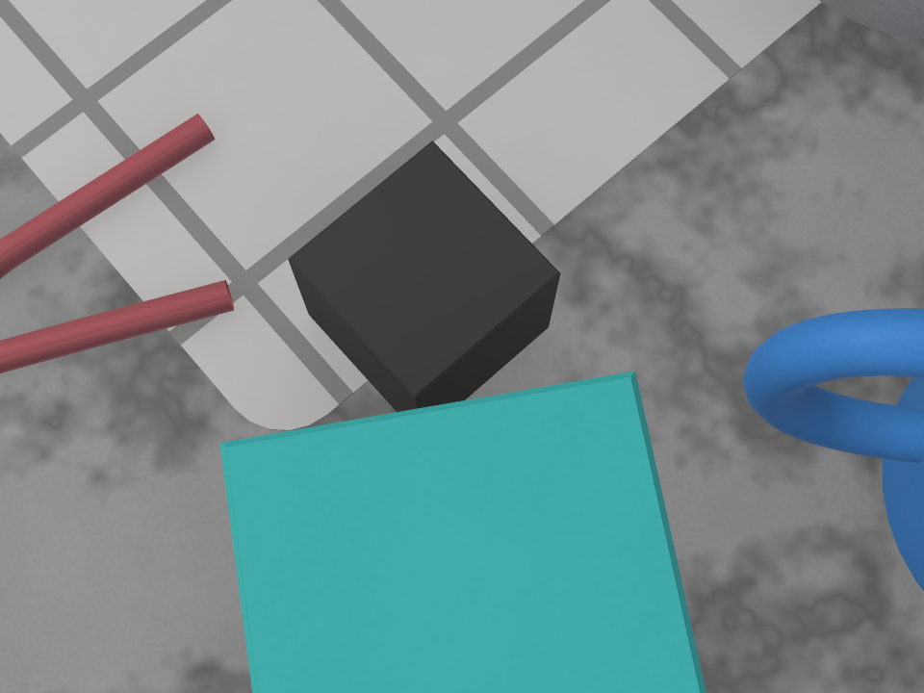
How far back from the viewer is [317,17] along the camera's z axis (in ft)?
0.936

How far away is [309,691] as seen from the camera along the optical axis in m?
0.186

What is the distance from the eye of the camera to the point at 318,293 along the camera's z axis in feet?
0.766

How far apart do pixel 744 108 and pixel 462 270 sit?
0.277ft

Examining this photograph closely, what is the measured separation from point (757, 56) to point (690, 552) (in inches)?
4.24

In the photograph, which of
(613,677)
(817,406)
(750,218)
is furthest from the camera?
(750,218)

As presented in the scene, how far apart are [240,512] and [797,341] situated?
0.086 m

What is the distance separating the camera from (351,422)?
0.648ft

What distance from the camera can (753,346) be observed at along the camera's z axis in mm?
266

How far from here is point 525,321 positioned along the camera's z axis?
0.244 meters

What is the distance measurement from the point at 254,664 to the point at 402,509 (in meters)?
0.030

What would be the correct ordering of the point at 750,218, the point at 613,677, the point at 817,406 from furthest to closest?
the point at 750,218 > the point at 817,406 > the point at 613,677

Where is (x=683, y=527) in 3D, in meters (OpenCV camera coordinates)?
(0.043, 0.035, 0.256)

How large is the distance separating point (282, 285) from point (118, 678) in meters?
0.082

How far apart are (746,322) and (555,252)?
0.041m

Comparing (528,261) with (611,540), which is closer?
(611,540)

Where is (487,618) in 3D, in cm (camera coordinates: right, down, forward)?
(0.4, 3.9, 18.9)

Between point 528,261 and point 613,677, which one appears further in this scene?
point 528,261

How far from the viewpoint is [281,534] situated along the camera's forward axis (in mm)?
192

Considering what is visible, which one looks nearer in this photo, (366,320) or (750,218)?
(366,320)

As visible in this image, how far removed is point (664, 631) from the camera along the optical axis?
7.43 inches

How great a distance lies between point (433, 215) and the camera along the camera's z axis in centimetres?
23.6

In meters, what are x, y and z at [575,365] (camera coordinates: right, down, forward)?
(0.023, 0.004, 0.265)
